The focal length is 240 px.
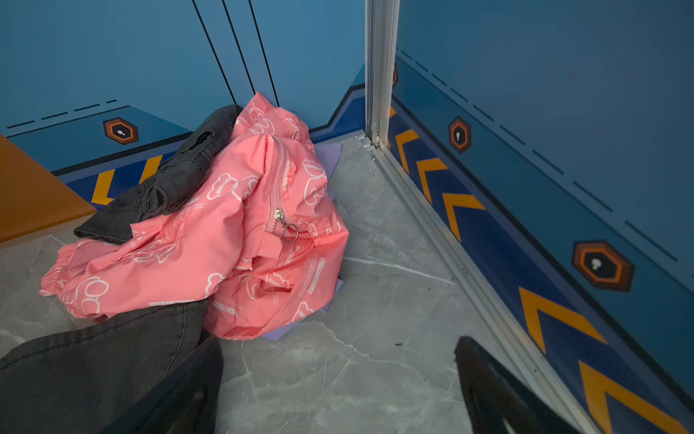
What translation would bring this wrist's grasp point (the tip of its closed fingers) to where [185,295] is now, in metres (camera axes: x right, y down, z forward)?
(-0.148, 0.027, 0.141)

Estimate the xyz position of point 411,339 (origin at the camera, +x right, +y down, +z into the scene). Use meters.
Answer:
(0.085, 0.142, 0.286)

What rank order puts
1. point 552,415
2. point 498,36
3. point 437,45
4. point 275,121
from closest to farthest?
point 552,415, point 498,36, point 437,45, point 275,121

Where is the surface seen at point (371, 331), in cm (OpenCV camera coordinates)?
(3.9, 13.7, 29.5)

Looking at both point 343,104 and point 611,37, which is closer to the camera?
point 611,37

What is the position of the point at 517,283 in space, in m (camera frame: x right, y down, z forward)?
(0.229, 0.088, 0.312)

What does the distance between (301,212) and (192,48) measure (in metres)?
0.298

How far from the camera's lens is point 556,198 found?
0.774 ft

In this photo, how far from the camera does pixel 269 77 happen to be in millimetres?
424

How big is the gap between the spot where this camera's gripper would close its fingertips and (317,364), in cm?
21.8

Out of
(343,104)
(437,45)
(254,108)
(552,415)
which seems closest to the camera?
(552,415)

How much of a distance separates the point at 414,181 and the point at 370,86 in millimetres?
196

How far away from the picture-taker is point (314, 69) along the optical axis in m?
0.441

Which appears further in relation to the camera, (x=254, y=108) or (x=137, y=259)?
(x=254, y=108)

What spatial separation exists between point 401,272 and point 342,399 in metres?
0.156

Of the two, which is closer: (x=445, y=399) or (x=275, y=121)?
(x=445, y=399)

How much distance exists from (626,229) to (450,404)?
8.43 inches

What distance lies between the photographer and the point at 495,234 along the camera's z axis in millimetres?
327

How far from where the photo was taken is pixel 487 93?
275 mm

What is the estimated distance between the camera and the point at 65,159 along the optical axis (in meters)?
0.401

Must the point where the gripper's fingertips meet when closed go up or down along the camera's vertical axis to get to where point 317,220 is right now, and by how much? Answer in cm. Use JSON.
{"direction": "up", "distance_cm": 3.9}

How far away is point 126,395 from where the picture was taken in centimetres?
23.7

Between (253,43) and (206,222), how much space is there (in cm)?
29.6

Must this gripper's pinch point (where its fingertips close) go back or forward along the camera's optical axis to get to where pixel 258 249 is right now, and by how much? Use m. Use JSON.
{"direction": "forward", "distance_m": 0.172}

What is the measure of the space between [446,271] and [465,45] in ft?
0.863

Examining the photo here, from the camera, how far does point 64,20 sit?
0.299 m

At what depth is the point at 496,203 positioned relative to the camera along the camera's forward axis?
0.307 meters
